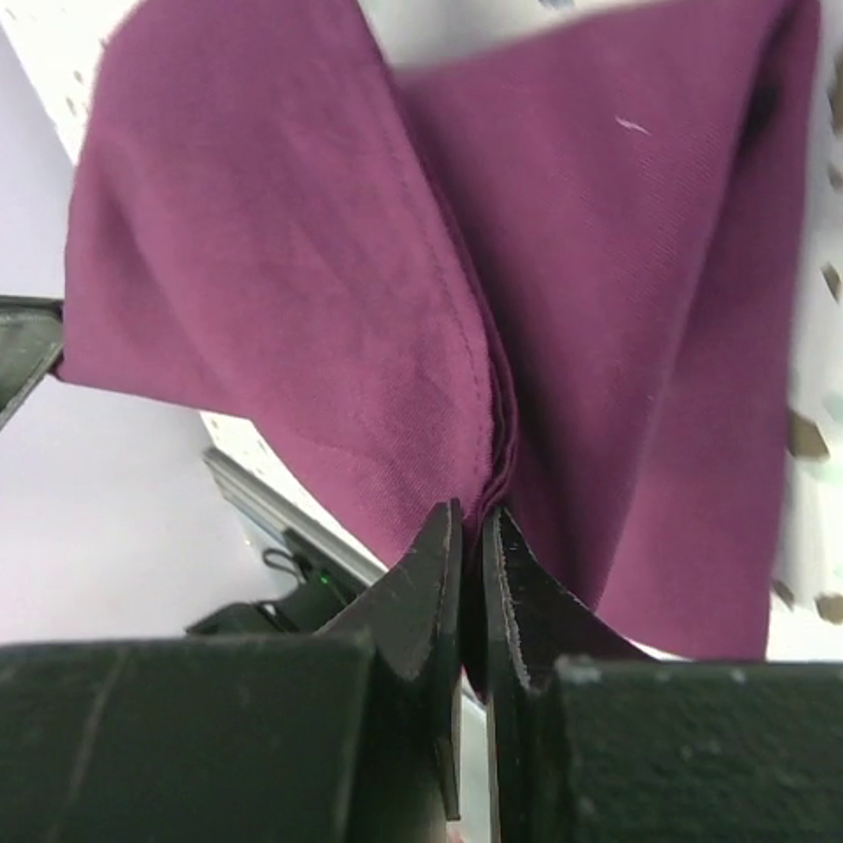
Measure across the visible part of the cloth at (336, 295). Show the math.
True size ≈ 23.4 cm
Edges: (67, 275), (788, 331)
Apparent size = sqrt((788 - 67)^2 + (331 - 275)^2) = 723 px
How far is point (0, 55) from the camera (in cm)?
59.8
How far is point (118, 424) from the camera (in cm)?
76.9
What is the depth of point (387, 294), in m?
0.158
